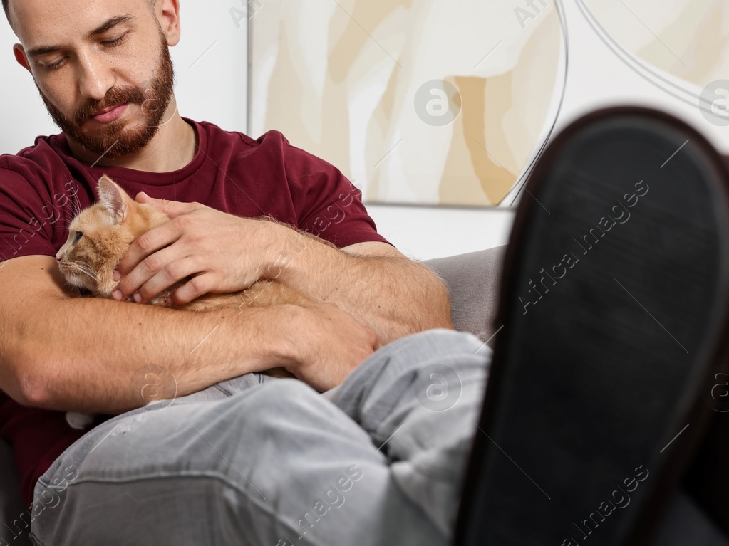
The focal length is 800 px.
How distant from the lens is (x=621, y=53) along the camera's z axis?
2.54 m

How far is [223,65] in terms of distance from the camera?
2.28 metres

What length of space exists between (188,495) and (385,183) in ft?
5.23

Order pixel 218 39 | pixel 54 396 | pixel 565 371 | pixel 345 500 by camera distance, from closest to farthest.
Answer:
1. pixel 565 371
2. pixel 345 500
3. pixel 54 396
4. pixel 218 39

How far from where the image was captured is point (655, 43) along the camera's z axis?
2.54m

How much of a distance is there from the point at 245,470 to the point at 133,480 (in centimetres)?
21

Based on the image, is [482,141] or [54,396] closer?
[54,396]

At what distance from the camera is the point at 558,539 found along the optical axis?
55cm

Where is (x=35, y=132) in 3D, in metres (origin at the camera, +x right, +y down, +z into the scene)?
(-0.86, -0.37, 2.03)

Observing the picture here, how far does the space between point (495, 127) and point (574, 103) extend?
281 mm

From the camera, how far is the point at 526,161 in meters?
2.44

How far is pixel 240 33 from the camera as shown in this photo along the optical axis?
7.50 feet

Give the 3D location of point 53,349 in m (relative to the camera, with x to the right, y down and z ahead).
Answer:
(-0.43, 0.11, 1.08)

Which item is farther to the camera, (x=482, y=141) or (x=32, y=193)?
(x=482, y=141)

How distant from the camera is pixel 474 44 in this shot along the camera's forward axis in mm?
2394

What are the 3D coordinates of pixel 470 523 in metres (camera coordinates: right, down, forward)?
(0.07, 0.17, 0.57)

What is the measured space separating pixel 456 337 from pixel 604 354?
353mm

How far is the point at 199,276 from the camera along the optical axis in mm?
1244

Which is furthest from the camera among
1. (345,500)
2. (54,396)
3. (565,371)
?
(54,396)

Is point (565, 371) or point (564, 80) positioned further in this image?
point (564, 80)

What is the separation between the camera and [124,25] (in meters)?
1.50

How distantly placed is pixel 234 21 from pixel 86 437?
1.53 meters

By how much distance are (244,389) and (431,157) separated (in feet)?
4.43
